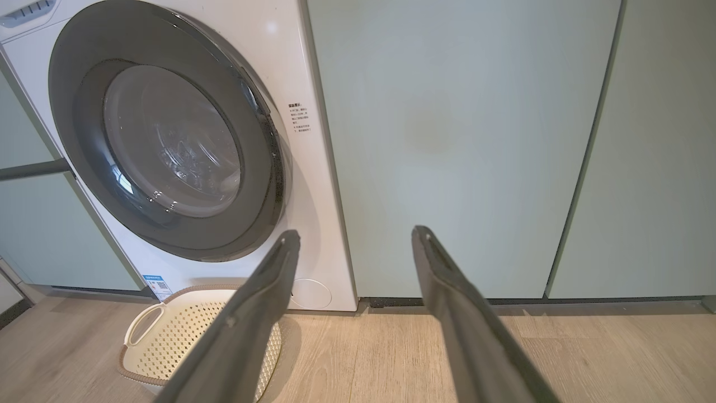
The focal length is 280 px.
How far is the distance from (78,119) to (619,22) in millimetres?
913

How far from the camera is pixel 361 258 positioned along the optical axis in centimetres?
60.2

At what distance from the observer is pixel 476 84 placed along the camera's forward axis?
40.4cm

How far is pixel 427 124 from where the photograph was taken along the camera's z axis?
441 mm

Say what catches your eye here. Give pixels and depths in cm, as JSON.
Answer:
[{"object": "washer", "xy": [313, 184], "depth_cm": 52.3}]

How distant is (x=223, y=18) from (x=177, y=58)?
0.329 feet

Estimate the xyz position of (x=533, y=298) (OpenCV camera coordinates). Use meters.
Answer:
(0.403, 0.219, 0.604)

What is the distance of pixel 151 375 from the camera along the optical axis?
22.42 inches

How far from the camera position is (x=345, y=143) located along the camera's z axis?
47.5cm

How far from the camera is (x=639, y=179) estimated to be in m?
0.440

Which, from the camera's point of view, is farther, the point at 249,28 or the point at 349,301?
the point at 349,301

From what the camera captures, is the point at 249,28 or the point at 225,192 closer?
the point at 249,28

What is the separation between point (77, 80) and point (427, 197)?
26.41 inches

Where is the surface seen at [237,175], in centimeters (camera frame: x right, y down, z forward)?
(-23.1, -5.1, 53.7)

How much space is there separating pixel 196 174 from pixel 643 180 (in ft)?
2.750

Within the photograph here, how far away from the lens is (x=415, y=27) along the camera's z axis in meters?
0.375

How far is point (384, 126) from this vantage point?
452 millimetres
